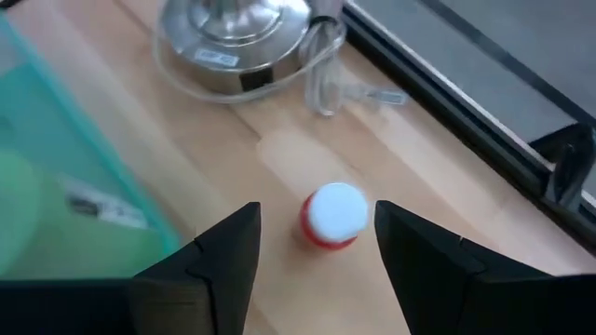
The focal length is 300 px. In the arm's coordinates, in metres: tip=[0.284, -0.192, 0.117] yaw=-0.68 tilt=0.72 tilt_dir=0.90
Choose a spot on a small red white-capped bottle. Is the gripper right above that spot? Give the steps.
Small red white-capped bottle: at (333, 213)
Where the gripper would land: (319, 228)
Offset right in the image ~ 0.006 m
Offset up in the image ~ 0.006 m
Image right, in the arm's axes = (cos(yaw), sin(yaw)) = (cos(-0.68), sin(-0.68)) = (0.778, -0.629)
Image up, in the arm's axes = (-sin(yaw), cos(yaw)) = (0.629, 0.778)
Move = offset right * image right + offset up * image up = 0.006 * (0.778, -0.629) + 0.006 * (0.629, 0.778) = (0.008, 0.001) m
New position = tip + move = (0.284, -0.192) + (0.008, 0.001) = (0.292, -0.191) m
Length of the move = sqrt(0.008**2 + 0.001**2) = 0.008 m
Lined up (within 0.02 m)? 0.008 < 0.02, so yes
